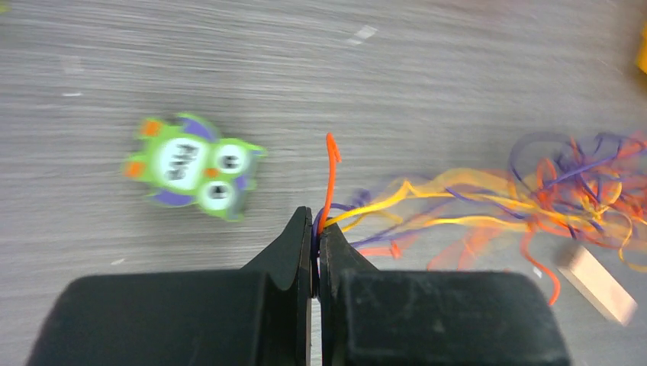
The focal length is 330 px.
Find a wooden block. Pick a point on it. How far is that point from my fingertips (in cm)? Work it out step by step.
Where the fingertips would meet: at (316, 224), depth ≈ 14.9 cm
Wooden block: at (583, 270), depth ≈ 26.9 cm
Forward = object depth − fingertip depth = 26.9 − 14.9 = 12.0 cm
Right of the fingertips ≈ 21.8 cm
Down from the fingertips ≈ 5.3 cm
Total distance = √(forward² + right² + down²) = √(12.0² + 21.8² + 5.3²) = 25.4 cm
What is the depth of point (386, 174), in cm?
24.1
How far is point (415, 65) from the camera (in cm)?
25.1
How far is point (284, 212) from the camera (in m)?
0.221
